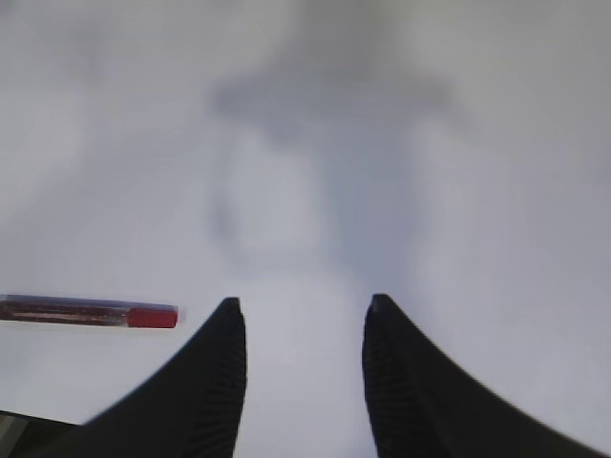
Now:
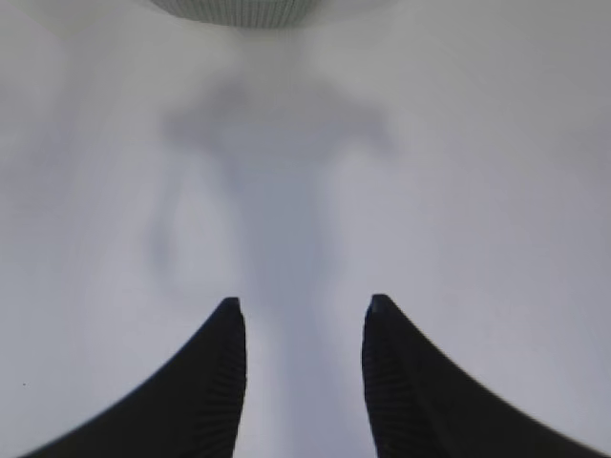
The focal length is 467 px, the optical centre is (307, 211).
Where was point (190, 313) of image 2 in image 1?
[303, 282]
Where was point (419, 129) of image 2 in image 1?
[575, 117]
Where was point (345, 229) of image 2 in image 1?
[474, 218]
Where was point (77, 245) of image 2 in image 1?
[202, 199]
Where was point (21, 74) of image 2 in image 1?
[164, 19]
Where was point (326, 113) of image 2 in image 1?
[472, 89]
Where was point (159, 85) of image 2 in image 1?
[299, 43]
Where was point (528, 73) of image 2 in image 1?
out of view
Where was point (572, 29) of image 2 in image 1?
out of view
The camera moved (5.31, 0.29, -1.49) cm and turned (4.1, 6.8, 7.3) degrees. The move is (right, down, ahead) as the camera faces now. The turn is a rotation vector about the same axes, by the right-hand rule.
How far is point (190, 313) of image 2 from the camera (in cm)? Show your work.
In image 1: (303, 282)
Lens distortion: small
With the camera's turn undone = (303, 282) rotated by (-4.1, -6.8, -7.3) degrees = (258, 321)
Disparity in x = 258 - 190 = 68 px
Pixels from centre = 258 - 307 = -49 px
Depth = (focal length · move right - pixels from centre · move ahead) / disparity = (467 · 5.31 - (-49) · (-1.49)) / 68 = (2479.77 - 73.01) / 68 = 2406.76 / 68 = 35.4 cm
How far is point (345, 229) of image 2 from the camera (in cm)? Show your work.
In image 1: (474, 218)
Lens distortion: small
With the camera's turn undone = (474, 218) rotated by (-4.1, -6.8, -7.3) degrees = (416, 233)
Disparity in x = 416 - 345 = 71 px
Pixels from centre = 416 - 307 = 109 px
Depth = (focal length · move right - pixels from centre · move ahead) / disparity = (467 · 5.31 - 109 · (-1.49)) / 71 = (2479.77 - (-162.41)) / 71 = 2642.18 / 71 = 37.2 cm
